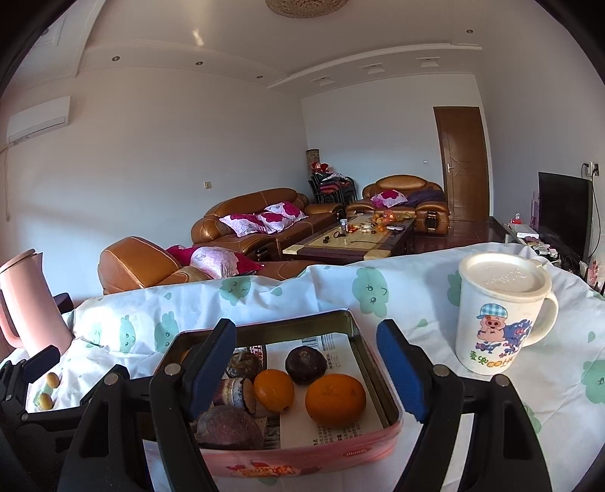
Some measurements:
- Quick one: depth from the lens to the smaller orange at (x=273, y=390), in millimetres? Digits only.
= 167
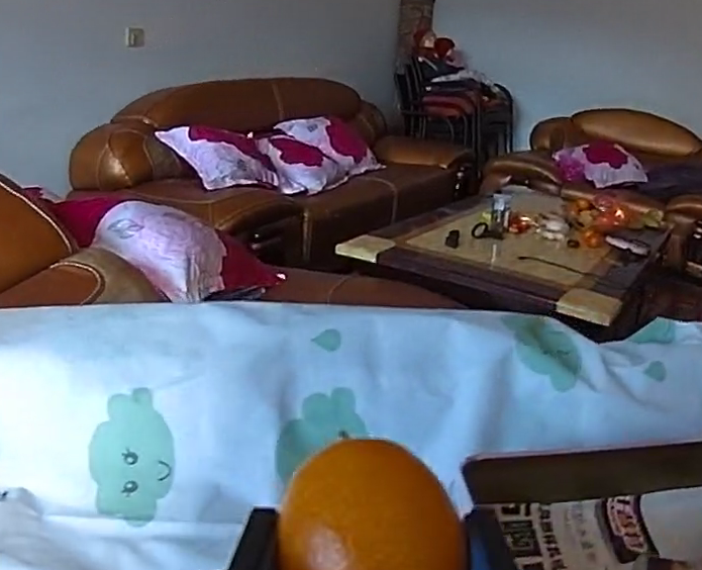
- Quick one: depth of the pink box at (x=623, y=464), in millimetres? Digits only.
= 245
